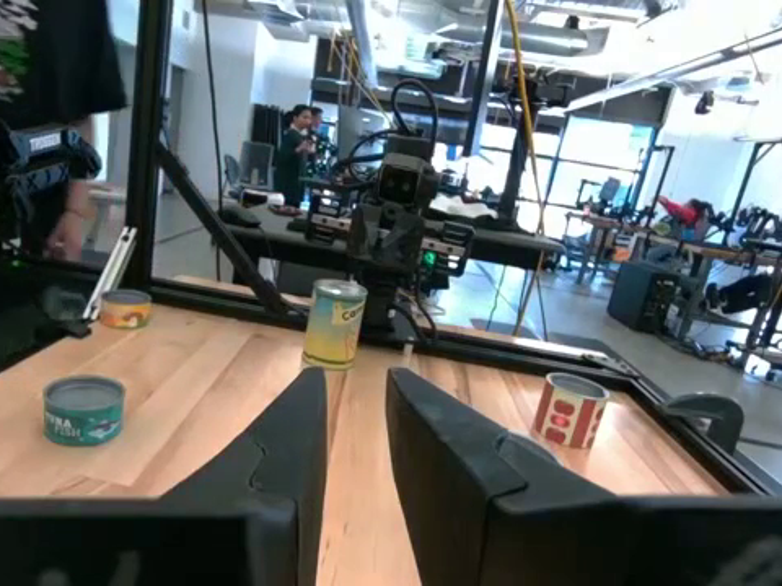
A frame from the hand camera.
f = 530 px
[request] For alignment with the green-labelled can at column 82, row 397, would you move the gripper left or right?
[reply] I'd say left.
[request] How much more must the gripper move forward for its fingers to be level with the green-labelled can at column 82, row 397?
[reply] Around 0.285 metres forward.
